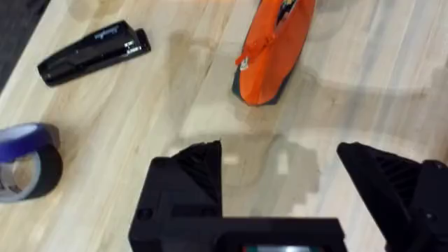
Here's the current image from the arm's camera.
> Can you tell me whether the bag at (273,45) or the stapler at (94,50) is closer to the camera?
The bag
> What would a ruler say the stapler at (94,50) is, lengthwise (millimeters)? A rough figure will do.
175 mm
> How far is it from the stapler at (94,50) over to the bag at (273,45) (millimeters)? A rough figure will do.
269 mm
